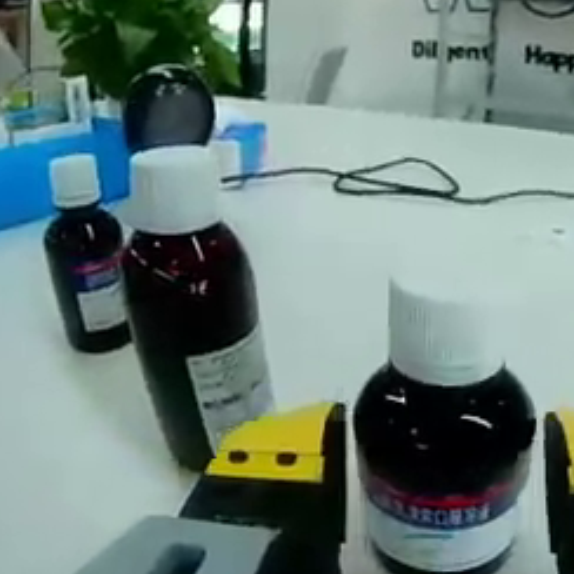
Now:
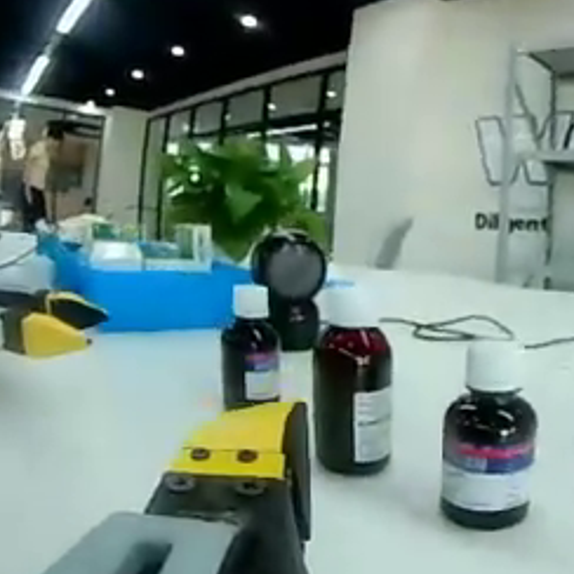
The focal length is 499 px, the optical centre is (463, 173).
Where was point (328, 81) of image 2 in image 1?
out of view
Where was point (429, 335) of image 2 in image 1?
[353, 187]
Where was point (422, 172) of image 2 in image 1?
[357, 0]
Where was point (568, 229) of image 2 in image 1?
[511, 58]
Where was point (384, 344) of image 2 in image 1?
[235, 250]
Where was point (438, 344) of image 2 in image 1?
[364, 200]
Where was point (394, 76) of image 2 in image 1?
out of view
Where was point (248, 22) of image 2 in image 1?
out of view
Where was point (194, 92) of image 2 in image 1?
out of view
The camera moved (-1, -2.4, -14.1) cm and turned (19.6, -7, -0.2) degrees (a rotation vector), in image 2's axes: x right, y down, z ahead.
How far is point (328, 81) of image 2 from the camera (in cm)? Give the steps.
Same point in image 1: out of view, so can't triangulate
Depth by eye ≈ 477.3 cm
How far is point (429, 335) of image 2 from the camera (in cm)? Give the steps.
Same point in image 1: (353, 187)
Lens distortion: too large to triangulate
Depth by eye ≈ 64.3 cm
